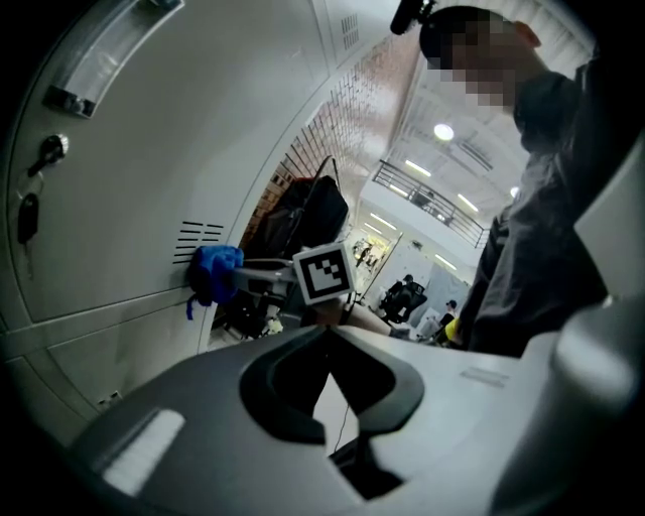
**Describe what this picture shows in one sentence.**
A fisheye view from a gripper shows pale metal lockers with keys hanging from a lock, a person in dark clothing on the right, and a bright indoor space with a brick wall and an upper railing behind.

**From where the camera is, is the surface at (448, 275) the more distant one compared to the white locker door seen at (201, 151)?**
yep

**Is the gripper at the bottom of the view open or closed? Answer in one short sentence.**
The gripper looks closed, with its tips together.

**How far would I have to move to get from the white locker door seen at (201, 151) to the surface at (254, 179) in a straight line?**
3.9 inches

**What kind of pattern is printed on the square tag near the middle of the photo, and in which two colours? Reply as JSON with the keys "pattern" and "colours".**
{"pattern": "blocky fiducial marker", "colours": ["black", "white"]}

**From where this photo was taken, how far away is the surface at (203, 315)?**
9.8 inches

